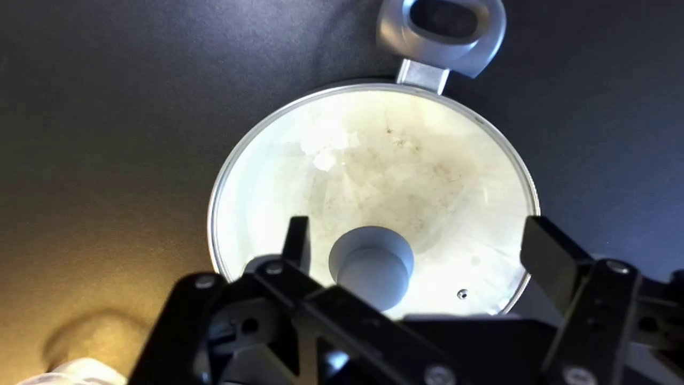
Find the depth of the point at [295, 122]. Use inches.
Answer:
13.2
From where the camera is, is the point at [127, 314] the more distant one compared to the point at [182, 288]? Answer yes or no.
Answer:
Yes
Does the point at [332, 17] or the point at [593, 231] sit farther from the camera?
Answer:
point at [593, 231]
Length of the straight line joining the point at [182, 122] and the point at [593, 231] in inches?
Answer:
16.2
